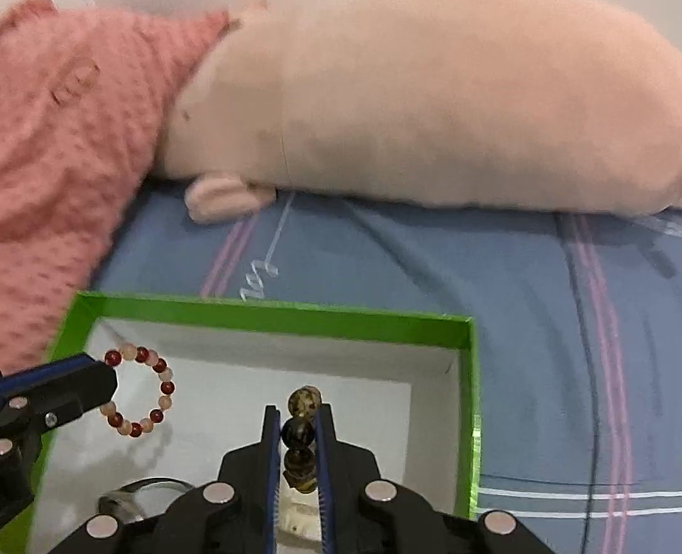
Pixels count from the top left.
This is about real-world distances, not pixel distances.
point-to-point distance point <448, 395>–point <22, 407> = 23.9 centimetres
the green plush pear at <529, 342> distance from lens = not in the image
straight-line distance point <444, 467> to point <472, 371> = 7.3 centimetres
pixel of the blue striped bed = <590, 337>
